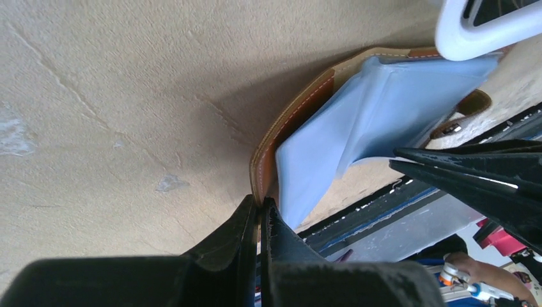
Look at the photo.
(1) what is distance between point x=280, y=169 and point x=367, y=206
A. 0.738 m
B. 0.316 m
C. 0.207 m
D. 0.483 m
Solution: C. 0.207 m
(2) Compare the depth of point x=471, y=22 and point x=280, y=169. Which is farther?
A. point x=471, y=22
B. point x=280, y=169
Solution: B. point x=280, y=169
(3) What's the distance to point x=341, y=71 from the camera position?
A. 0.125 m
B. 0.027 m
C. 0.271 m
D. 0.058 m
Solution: A. 0.125 m
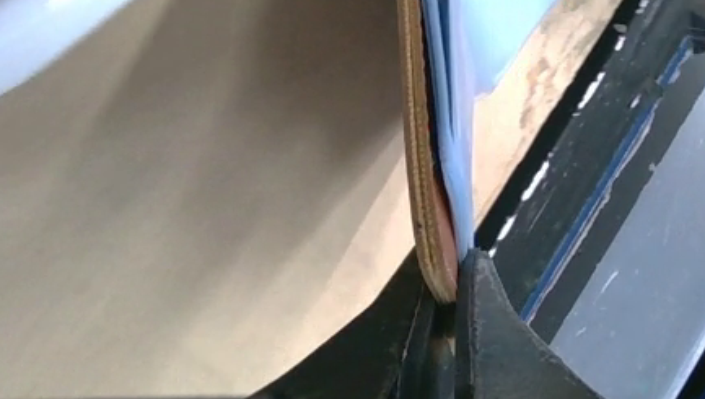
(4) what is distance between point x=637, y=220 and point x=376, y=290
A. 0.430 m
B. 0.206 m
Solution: B. 0.206 m
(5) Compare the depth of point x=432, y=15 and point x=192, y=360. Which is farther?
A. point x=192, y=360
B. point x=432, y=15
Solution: A. point x=192, y=360
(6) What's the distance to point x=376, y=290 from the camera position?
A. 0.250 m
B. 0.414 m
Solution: A. 0.250 m
